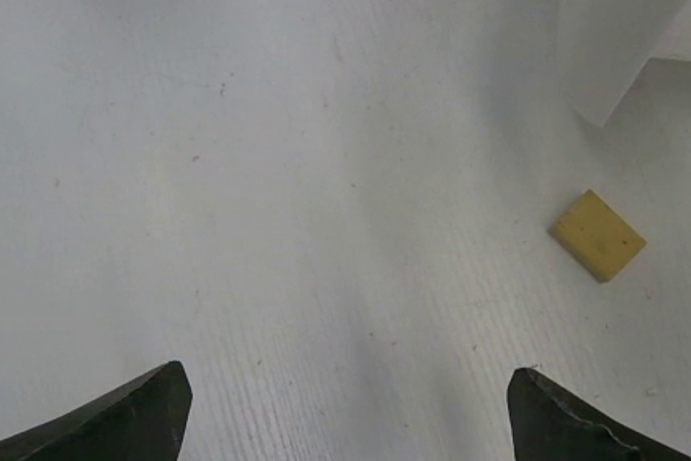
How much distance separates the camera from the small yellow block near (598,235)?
25.2 centimeters
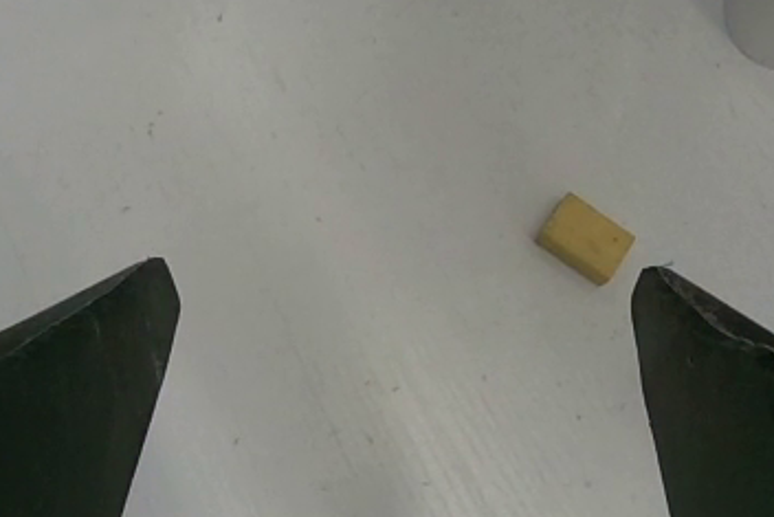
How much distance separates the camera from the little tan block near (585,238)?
33.3 centimeters
